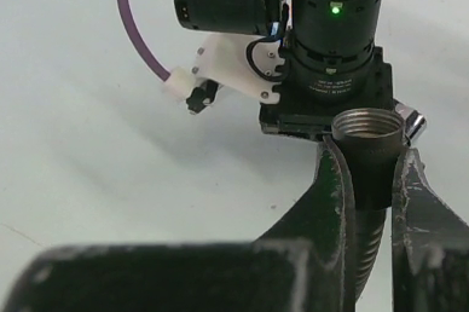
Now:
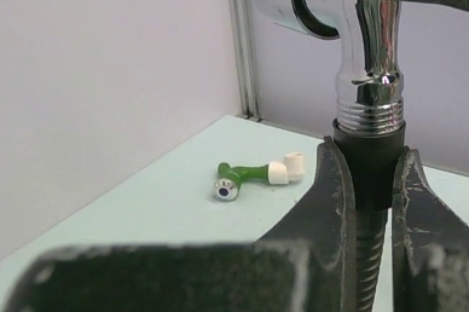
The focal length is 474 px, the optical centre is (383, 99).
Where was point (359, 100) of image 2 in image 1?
moved
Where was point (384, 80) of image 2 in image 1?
moved
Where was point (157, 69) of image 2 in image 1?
out of view
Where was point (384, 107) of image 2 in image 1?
moved
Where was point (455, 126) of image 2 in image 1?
out of view
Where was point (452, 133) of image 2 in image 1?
out of view
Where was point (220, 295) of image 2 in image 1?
on the gripper
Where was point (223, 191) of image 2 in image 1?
out of view
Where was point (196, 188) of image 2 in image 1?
out of view
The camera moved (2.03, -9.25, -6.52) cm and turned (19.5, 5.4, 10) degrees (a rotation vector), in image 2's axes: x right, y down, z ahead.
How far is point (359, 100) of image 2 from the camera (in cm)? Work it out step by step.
Same point in image 1: it moved, so can't triangulate
Depth ≈ 13.5 cm
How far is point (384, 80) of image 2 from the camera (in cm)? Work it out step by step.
Same point in image 1: it moved, so can't triangulate
Depth ≈ 13.5 cm
